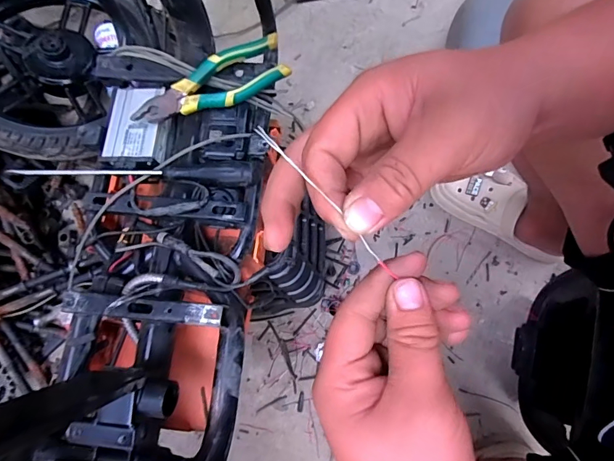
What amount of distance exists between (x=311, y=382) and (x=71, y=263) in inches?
18.84

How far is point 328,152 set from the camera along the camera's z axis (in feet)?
0.617

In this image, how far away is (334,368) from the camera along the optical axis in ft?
0.617

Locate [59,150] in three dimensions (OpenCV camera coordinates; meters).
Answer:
(-0.423, -0.136, 0.732)

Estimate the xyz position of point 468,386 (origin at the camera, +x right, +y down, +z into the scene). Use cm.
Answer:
(28.1, 27.1, 67.8)

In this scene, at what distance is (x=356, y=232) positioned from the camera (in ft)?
0.592

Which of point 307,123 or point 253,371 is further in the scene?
point 307,123

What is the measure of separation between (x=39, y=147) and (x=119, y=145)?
30.3cm

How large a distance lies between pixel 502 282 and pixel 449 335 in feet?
1.907

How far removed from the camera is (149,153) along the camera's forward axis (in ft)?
1.685

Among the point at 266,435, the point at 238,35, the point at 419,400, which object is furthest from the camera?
the point at 238,35

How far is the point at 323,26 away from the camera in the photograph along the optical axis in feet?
2.815

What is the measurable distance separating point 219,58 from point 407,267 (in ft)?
1.301

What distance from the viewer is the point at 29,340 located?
0.775 m

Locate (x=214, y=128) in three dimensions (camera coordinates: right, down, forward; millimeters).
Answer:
(-112, -125, 514)

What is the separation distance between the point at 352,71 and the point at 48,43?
55.5cm

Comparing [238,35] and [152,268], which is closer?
[152,268]

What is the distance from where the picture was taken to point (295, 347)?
2.387ft

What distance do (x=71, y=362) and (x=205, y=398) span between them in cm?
16.0

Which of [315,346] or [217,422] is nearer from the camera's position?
[217,422]

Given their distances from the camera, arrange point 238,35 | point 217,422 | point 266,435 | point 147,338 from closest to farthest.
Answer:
point 217,422
point 147,338
point 266,435
point 238,35

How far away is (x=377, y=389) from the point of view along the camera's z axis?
7.21 inches

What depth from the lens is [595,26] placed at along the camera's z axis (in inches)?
7.96
